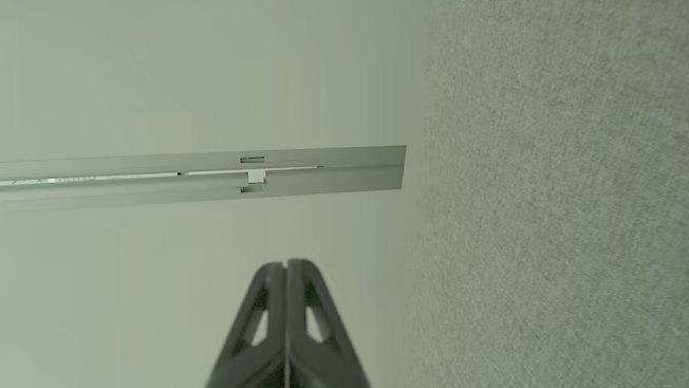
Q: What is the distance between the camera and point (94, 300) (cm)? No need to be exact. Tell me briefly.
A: Around 82 cm.
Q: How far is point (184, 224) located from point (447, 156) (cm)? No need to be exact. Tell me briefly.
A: Just about 55 cm.
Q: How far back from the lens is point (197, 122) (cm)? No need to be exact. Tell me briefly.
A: Roughly 71 cm from the viewpoint.
